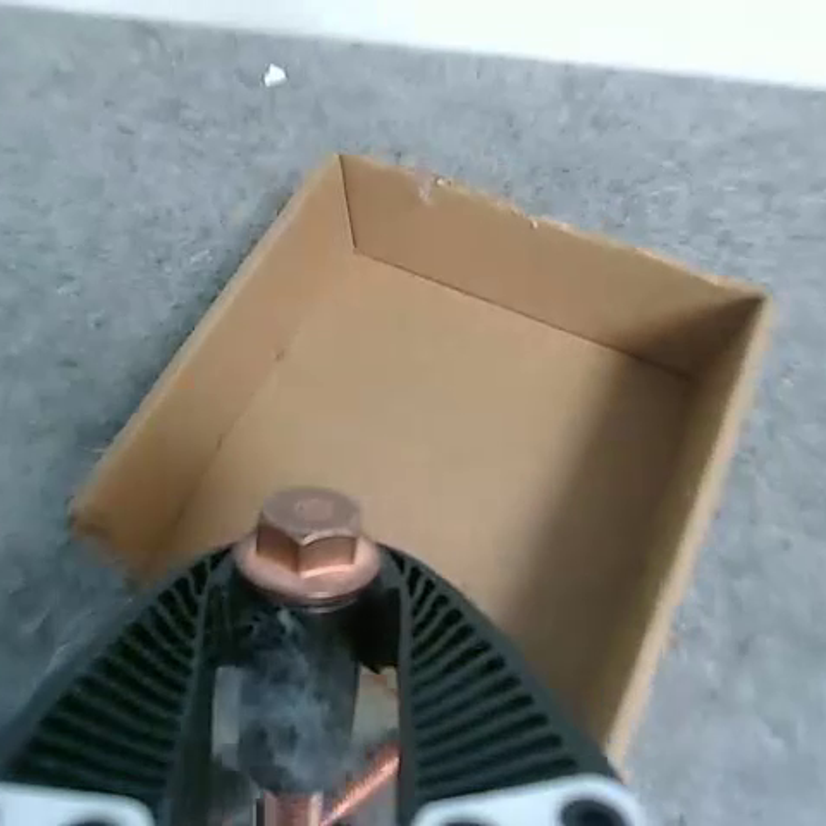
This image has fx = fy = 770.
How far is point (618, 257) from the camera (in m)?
0.249
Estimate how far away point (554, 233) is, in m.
0.254
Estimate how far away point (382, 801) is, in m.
0.217
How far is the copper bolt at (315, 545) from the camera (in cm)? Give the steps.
Actual size ≈ 1.7 cm
Edges: (282, 596), (348, 497)
Size in the image = √((348 - 282)² + (596 - 497)²) = 119 px
Distance from the camera = focal length × actual size / size in the image = 770 × 1.7 / 119 = 11.0 cm
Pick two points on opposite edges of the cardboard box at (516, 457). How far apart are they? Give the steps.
Actual size ≈ 15.2 cm
Edges: (194, 334), (703, 529)
Size in the image = √((703 - 194)² + (529 - 334)²) = 545 px
